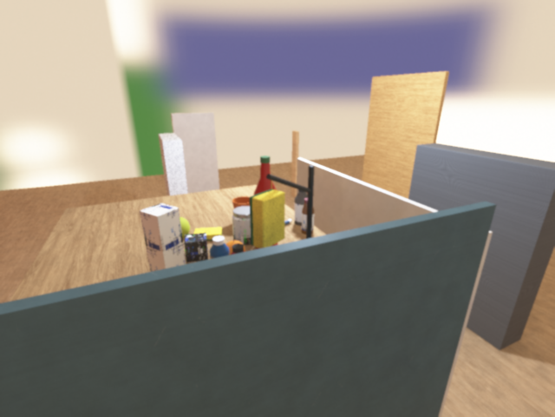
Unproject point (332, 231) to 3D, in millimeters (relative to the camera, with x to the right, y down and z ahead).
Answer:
(278, 116, 1510)

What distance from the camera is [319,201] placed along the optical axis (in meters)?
1.584

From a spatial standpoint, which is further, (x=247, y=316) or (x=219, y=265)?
(x=247, y=316)

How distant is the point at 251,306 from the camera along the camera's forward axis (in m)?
0.391

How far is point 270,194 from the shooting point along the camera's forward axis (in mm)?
542

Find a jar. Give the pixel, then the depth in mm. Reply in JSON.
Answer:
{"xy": [241, 225], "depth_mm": 978}

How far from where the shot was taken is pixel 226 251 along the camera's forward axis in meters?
0.812

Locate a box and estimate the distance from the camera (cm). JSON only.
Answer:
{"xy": [196, 247], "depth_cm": 89.7}

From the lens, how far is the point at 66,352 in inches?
12.26

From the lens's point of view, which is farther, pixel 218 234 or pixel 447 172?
pixel 447 172

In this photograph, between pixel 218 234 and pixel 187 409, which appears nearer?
pixel 187 409

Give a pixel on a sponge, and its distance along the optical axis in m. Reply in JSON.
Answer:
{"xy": [267, 218], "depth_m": 0.530}

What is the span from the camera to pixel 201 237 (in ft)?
3.010

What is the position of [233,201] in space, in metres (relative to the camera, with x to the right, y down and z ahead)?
(-0.170, -0.029, 1.163)

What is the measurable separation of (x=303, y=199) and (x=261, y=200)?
0.625m

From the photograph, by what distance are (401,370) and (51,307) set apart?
0.601m

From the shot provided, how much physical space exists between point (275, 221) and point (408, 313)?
29.2 cm

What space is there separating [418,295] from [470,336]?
1.519 metres

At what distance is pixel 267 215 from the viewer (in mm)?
528

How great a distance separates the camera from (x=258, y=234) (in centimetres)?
54.0
